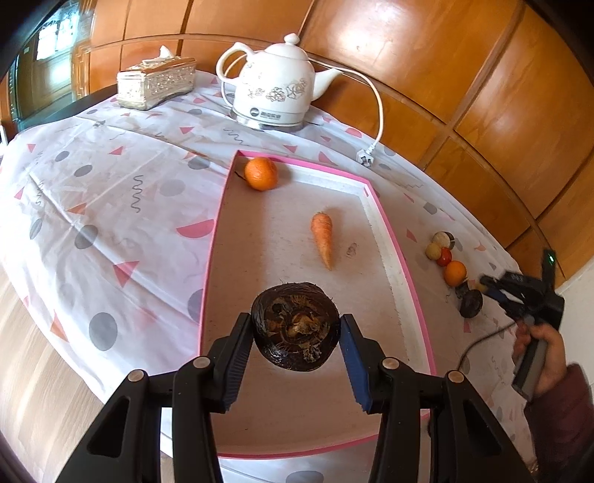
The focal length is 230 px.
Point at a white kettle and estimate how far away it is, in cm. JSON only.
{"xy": [277, 84], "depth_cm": 29.8}
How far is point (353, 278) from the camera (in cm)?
22.5
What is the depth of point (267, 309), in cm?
10.5
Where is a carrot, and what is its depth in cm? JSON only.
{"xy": [320, 222], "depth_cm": 22.9}
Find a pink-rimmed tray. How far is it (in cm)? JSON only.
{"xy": [283, 413], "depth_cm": 13.5}
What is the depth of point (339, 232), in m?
0.258
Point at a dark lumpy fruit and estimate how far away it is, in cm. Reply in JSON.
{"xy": [296, 321], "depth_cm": 10.1}
